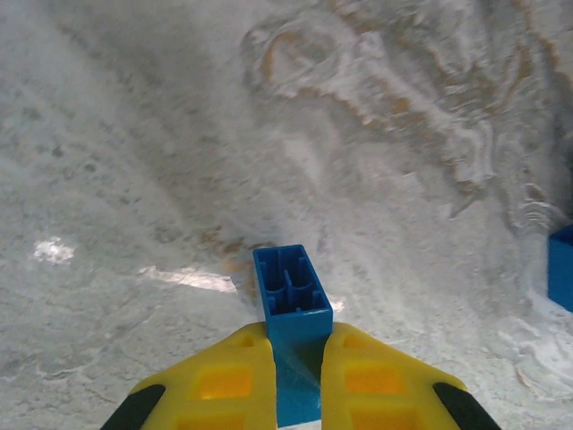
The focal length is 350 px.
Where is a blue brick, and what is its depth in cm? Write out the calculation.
Pixel: (297, 308)
Endpoints: (269, 338), (332, 328)
Size in pixels = √((332 - 269)² + (338 - 328)²) = 64 px
Physical size ≈ 1.5 cm
Distance = focal length × physical size / size in pixels = 350 × 1.5 / 64 = 8.2 cm
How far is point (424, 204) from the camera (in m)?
0.132
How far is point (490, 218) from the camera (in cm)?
14.5
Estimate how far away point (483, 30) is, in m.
0.114
